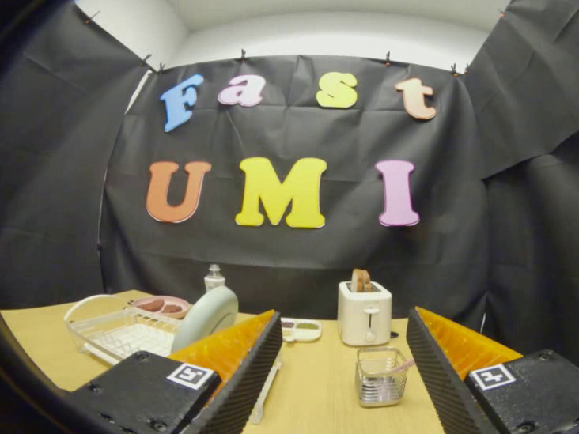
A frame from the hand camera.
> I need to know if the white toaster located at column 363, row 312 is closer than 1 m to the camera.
yes
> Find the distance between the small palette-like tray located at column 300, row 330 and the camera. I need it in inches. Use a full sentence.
The distance between the lens and the small palette-like tray located at column 300, row 330 is 25.0 in.
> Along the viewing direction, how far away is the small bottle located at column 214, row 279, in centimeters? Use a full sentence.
From the lens, the small bottle located at column 214, row 279 is about 69.2 cm away.
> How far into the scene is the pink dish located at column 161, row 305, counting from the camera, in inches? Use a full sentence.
The pink dish located at column 161, row 305 is at a depth of 29.4 in.
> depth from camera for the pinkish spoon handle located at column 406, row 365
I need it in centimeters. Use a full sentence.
Seen from the camera, the pinkish spoon handle located at column 406, row 365 lies at a depth of 28.0 cm.
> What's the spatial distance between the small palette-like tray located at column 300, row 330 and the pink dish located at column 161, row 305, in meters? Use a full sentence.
The distance separating the small palette-like tray located at column 300, row 330 and the pink dish located at column 161, row 305 is roughly 0.487 m.
